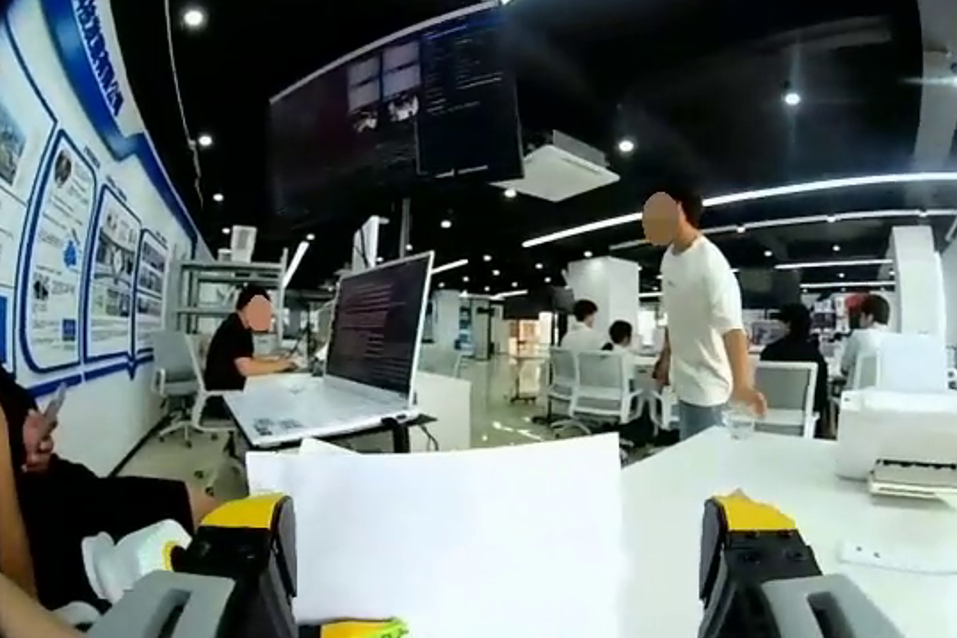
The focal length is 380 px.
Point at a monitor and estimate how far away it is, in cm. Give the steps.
Location: (379, 303)
Edges: (366, 384), (387, 263)
Size in the image = √((387 − 366)² + (384 − 263)²) = 123 px
Physical size ≈ 22.1 cm
Depth = focal length × physical size ÷ size in the image = 380 × 22.1 ÷ 123 = 68.3 cm
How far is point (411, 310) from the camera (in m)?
0.57
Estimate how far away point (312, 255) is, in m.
4.91
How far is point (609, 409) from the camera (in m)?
2.86
